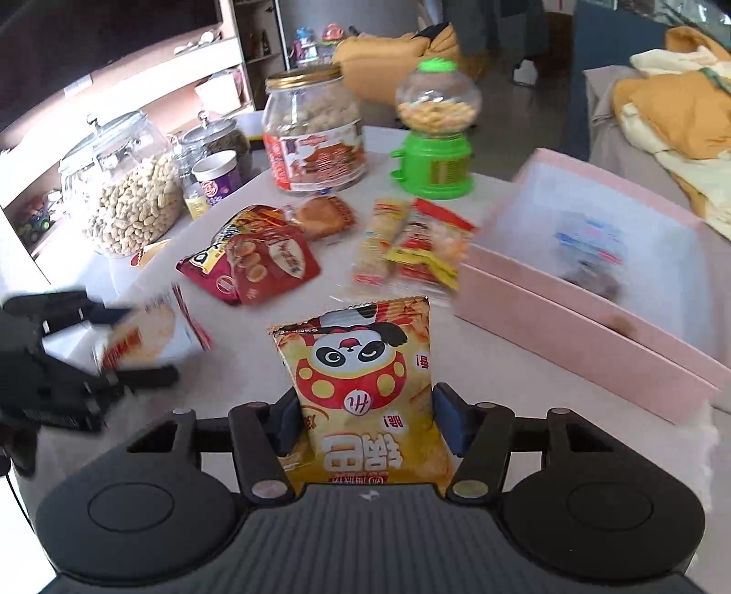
quick check: the dark red bag near x=256, y=265 or the purple cup near x=219, y=176 closer to cam?
Answer:
dark red bag
Estimate the distance between the camera and the green candy dispenser near x=434, y=133. Use cm.
Answer:
30.5
Looking at this photo, is the white table near x=256, y=357 farther from the camera than the red-labelled jar near x=313, y=133?
Answer:
No
Which is farther out, the yellow panda snack bag near x=361, y=366 or the round cake packet near x=325, y=217?
Answer:
round cake packet
I need to know: is the peanut jar near x=128, y=188 nearer the camera than point x=350, y=294 is?
Answer:
No
Distance of point x=634, y=226 from the lens (cm)?
Answer:
26.2
Can you measure the green candy dispenser near x=434, y=133 to the peanut jar near x=128, y=188 (cm)?
Answer:
63.4
